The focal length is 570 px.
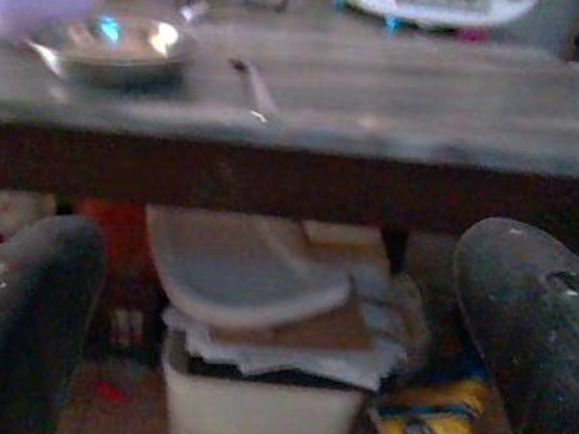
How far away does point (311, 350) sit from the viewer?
859 mm

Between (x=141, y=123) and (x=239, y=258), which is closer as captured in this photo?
(x=141, y=123)

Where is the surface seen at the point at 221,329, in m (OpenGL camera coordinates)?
(-0.105, -0.173, -0.866)

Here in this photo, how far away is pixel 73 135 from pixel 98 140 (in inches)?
0.73

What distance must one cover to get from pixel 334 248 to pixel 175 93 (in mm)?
616

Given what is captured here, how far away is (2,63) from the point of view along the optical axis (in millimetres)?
450

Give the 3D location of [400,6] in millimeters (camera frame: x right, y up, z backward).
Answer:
(144, 274, -753)

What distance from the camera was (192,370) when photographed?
864 millimetres

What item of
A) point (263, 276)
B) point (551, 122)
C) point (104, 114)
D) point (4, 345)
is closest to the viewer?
point (4, 345)

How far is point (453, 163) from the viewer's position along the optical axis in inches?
17.12

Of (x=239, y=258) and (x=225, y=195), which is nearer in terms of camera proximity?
(x=225, y=195)

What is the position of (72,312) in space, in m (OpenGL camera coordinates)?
(-0.032, -0.014, -0.082)

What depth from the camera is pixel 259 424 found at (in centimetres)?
92.5

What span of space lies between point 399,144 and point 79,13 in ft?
0.97

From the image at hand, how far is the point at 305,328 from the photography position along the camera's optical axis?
2.937 ft

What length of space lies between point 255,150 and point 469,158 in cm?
16.0

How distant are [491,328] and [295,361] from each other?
0.80 meters

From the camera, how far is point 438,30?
77.8cm

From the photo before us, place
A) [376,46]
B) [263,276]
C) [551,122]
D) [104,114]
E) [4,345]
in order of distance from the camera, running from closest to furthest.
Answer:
1. [4,345]
2. [104,114]
3. [551,122]
4. [376,46]
5. [263,276]

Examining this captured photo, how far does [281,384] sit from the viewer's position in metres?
0.87

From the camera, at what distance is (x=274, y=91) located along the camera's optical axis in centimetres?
48.3

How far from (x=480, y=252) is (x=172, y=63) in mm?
391

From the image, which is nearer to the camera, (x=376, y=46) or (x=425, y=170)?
(x=425, y=170)
